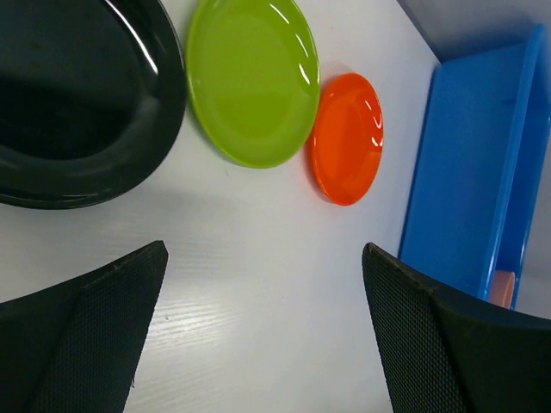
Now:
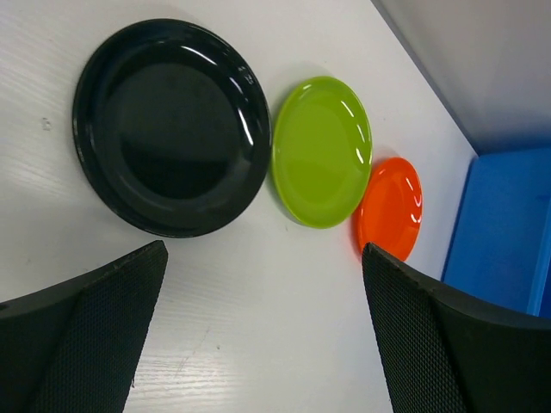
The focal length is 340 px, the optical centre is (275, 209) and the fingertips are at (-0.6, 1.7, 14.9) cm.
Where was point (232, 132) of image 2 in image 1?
[127, 58]
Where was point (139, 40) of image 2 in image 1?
out of view
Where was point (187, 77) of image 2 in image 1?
out of view
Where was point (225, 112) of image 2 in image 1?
[109, 30]
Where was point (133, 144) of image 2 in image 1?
out of view
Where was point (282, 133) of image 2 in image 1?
[199, 56]
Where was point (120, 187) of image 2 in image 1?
out of view
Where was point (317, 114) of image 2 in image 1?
[242, 24]
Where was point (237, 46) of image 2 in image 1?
out of view
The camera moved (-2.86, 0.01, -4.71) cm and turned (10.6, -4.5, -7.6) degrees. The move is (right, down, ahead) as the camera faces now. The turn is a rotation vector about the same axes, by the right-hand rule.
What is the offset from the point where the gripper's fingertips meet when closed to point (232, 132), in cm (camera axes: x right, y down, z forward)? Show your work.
Match in image 1: (127, 58)
Lens distortion: small
Corrected for the turn = (127, 58) rotated by (-10.6, 4.5, 7.6) degrees = (181, 117)
Parallax in x = 181 - 232 = -51 px
Pixels from centre = 181 - 275 = -94 px
Depth = (focal length · move right - pixels from centre · move ahead) / parallax = (340 · (-2.86) - (-94) · (-4.71)) / (-51) = (-972.4 - 442.74) / (-51) = -1415.14 / (-51) = 27.7 cm
Right of the camera = (x - centre x) · depth / focal length = (232 - 275) · 27.7 / 340 = -3.5 cm
Down from the camera = (y - centre y) · depth / focal length = (132 - 209) · 27.7 / 340 = -6.3 cm
Offset = (right, down, depth) - fingertips = (-3.5, -6.3, 27.7) - (-0.6, 1.7, 14.9) = (-2.9, -8.0, 12.8) cm
Would closing now pinch that exact spot? no
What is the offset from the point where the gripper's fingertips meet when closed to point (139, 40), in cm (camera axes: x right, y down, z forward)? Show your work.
Match in image 1: out of view, so can't triangulate
Estimated depth ≈ 21.2 cm
Right of the camera ≈ -8.6 cm
Down from the camera ≈ -10.7 cm
Offset = (right, down, depth) - fingertips = (-8.6, -10.7, 21.2) - (-0.6, 1.7, 14.9) = (-8.0, -12.4, 6.3) cm
Would closing now pinch that exact spot? no
